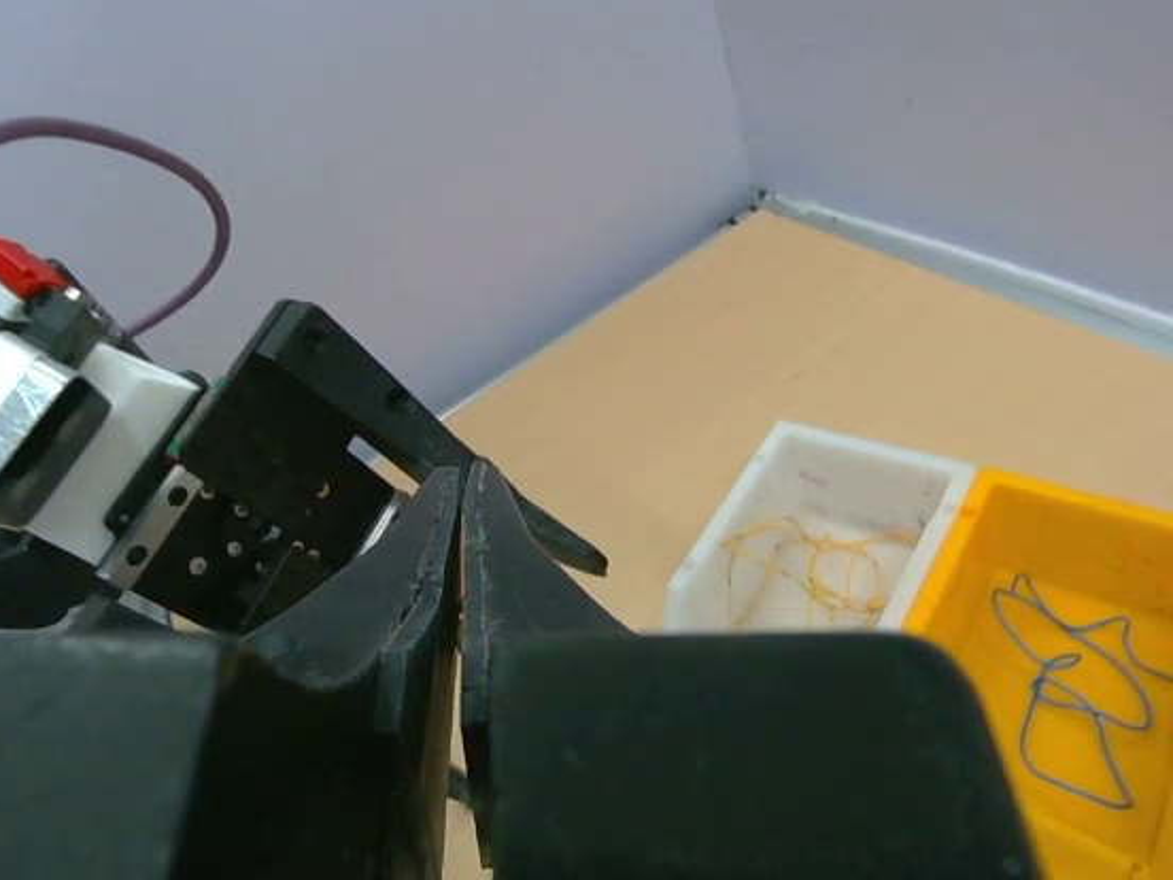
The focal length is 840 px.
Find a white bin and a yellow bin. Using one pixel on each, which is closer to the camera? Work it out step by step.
White bin: pixel (774, 566), depth: about 54.0 cm
Yellow bin: pixel (1048, 587), depth: about 46.3 cm
Compare the depths: 46.3 < 54.0
Closer to the camera: yellow bin
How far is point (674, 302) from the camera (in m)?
0.810
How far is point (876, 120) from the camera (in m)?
0.718
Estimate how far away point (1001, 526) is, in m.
0.454
